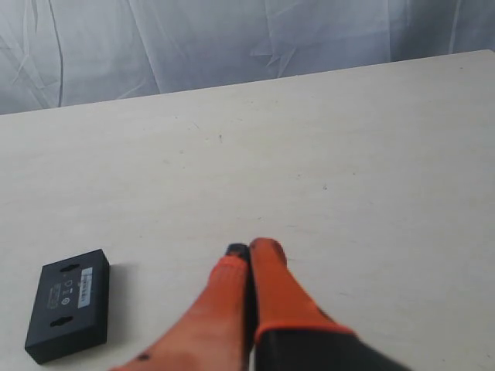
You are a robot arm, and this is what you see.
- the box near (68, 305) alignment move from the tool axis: 5.5 inches left, then 5.2 inches down
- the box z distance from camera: 11.8 inches
